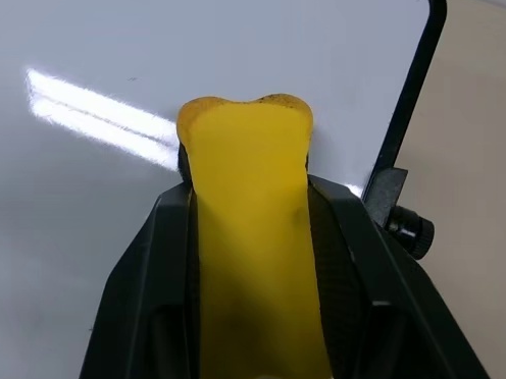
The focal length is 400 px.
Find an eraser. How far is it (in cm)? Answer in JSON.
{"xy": [250, 229], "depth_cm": 9.1}
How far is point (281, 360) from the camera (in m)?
0.087
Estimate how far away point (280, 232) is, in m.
0.092
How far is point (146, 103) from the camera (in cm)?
12.3
